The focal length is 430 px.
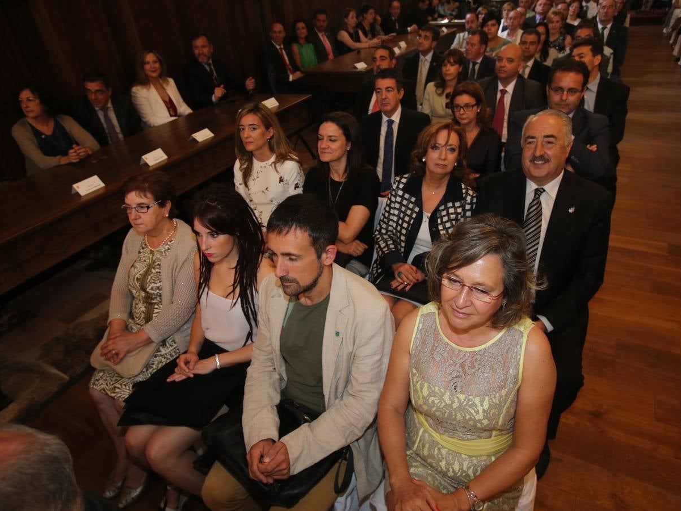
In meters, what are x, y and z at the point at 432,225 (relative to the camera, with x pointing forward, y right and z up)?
(2.28, 0.48, 0.16)

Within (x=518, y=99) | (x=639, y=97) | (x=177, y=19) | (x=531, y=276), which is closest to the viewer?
(x=531, y=276)

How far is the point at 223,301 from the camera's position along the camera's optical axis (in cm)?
191

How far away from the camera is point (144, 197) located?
2.00 m

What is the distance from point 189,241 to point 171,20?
4701mm

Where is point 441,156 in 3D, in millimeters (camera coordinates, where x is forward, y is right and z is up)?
(2207, 514, 504)

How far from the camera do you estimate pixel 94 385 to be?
2.01 meters

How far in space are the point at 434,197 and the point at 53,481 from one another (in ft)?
6.43

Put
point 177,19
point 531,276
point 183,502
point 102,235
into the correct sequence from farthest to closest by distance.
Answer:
point 177,19 → point 102,235 → point 183,502 → point 531,276

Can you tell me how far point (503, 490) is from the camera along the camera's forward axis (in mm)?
1336

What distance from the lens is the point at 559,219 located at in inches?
76.9

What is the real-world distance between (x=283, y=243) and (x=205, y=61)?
4802 millimetres

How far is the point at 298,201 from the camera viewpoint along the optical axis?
5.14 ft

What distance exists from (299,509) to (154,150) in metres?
2.89

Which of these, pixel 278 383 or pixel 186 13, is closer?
pixel 278 383

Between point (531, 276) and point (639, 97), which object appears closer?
point (531, 276)

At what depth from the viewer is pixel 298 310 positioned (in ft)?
5.45

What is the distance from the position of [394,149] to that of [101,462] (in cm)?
268

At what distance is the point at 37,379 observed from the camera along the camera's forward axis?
2.74 metres

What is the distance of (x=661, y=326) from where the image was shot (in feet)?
8.66

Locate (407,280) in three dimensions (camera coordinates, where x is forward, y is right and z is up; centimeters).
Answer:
(219, 34, -13)

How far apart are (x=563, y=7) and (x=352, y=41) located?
3.48 meters

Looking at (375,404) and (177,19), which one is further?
(177,19)
